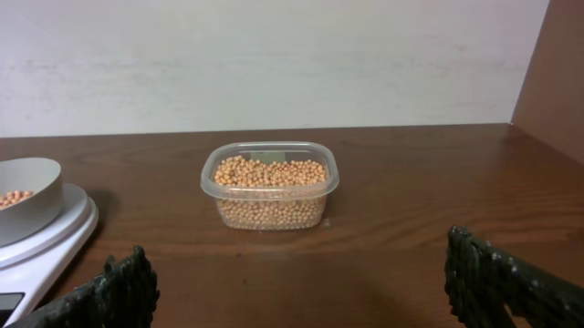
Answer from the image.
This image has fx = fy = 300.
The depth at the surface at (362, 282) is 30.0 cm.
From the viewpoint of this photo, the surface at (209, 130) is 63.4 cm away.
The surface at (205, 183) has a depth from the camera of 32.9 cm.
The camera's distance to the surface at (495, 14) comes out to 54.2 cm.
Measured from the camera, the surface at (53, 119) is 60.9 cm away.
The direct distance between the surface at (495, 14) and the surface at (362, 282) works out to 55.7 cm.
